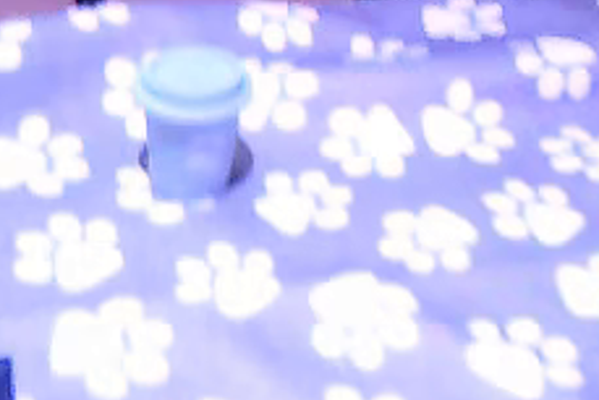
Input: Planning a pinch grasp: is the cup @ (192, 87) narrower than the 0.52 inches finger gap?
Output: no
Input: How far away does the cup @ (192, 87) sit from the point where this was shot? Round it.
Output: That's 35 centimeters.
